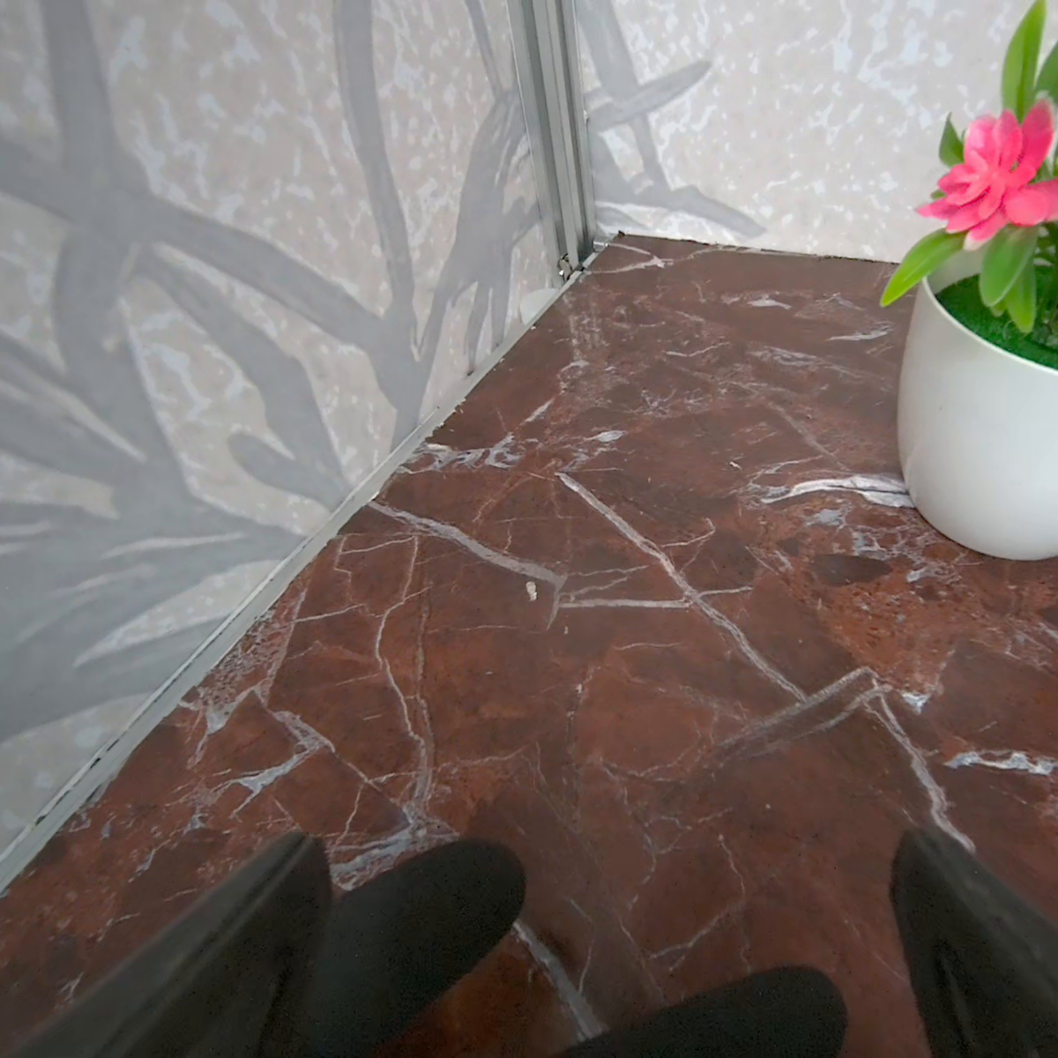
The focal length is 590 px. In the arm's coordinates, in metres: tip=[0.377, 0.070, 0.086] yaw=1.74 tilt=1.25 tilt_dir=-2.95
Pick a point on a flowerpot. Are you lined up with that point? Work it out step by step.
Flowerpot: at (1038, 453)
Where the gripper would land, going straight down: (635, 968)
Offset right in the image ≈ 0.124 m
Offset up in the image ≈ 0.104 m
Image right, in the arm's axes = (cos(yaw), sin(yaw)) = (cos(1.74), sin(1.74)) = (-0.168, 0.986)
Image up, in the arm's axes = (-sin(yaw), cos(yaw)) = (-0.986, -0.168)
Move = offset right * image right + offset up * image up = 0.124 * (-0.168, 0.986) + 0.104 * (-0.986, -0.168) = (-0.123, 0.105) m
Goal = tip + move = (0.377, 0.070) + (-0.123, 0.105) = (0.254, 0.175) m
Length of the move = sqrt((-0.123)^2 + 0.105^2) = 0.162 m
Lined up (within 0.02 m)? 0.162 >= 0.02, so no
